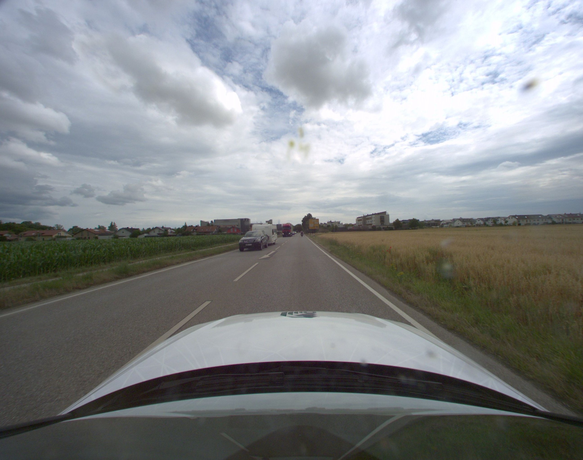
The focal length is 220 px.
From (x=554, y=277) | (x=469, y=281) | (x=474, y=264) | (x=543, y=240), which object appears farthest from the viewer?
(x=543, y=240)

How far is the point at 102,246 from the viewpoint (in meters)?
16.0

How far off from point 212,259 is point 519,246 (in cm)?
1368

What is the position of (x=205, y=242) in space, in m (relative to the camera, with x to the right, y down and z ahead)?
(-12.79, 1.89, 30.95)

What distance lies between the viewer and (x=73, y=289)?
641 centimetres

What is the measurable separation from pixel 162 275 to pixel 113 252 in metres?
10.8

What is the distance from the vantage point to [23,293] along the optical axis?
217 inches

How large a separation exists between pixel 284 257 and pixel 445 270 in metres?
8.07

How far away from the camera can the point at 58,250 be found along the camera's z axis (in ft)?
41.9

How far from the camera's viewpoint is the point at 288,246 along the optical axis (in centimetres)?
2289

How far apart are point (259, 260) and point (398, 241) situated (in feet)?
26.6

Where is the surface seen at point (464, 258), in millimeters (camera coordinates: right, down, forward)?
(4509, 776, 5833)

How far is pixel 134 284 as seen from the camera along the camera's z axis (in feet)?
22.5

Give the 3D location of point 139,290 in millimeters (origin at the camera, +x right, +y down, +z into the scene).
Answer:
(-4318, 1689, 6019)

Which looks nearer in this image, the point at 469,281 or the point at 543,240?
the point at 469,281

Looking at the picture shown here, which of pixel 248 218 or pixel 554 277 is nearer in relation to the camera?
pixel 554 277

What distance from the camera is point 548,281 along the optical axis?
139 inches

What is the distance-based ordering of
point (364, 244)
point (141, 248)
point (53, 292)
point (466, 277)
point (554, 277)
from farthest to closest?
point (141, 248), point (364, 244), point (53, 292), point (466, 277), point (554, 277)

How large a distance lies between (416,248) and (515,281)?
142 inches

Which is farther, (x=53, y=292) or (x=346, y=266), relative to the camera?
(x=346, y=266)

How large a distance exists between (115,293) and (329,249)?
13.4m

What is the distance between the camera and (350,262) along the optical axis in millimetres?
10091

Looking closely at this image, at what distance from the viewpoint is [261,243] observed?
19.0 meters
